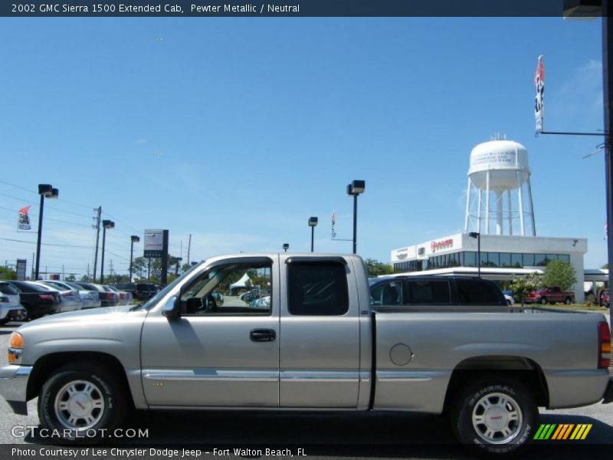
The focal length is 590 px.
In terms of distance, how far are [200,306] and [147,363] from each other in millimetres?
760

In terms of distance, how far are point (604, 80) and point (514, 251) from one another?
56.0 m

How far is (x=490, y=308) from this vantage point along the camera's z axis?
731cm

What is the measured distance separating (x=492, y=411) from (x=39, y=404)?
4285 mm

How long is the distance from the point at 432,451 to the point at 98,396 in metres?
3.27

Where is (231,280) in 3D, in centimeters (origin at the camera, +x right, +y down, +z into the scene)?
(-80, 54, 630)

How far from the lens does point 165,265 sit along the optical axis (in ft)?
142

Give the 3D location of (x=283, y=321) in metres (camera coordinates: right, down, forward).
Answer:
(-0.21, 0.87, 5.59)

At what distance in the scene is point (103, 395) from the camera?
559 cm

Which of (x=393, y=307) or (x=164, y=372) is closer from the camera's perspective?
(x=164, y=372)

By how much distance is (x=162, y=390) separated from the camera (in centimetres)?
554

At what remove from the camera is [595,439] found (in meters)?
6.33

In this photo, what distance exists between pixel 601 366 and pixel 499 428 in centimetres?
115

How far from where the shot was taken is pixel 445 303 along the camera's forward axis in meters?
12.0

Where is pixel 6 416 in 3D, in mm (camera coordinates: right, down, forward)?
(-3407, 2119, 6703)

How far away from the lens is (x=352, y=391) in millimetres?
5484

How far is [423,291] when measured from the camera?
39.9 ft

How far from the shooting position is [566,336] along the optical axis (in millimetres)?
5582

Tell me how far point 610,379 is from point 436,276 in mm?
6735

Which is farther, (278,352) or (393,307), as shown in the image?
(393,307)
